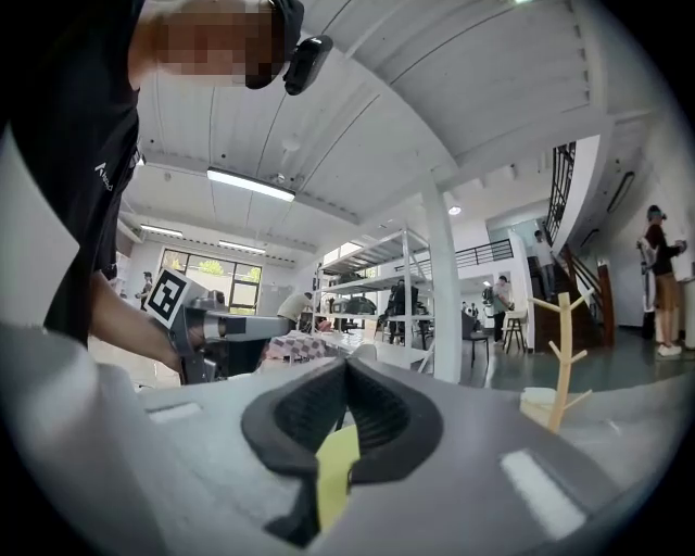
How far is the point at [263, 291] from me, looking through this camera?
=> 5348 mm.
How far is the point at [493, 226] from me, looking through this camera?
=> 5776 mm.
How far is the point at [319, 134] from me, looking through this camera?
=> 1542 mm.
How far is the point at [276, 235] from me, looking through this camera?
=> 4108 mm.
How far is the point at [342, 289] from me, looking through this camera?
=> 2586 mm.
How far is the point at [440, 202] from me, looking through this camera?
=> 1829 mm.
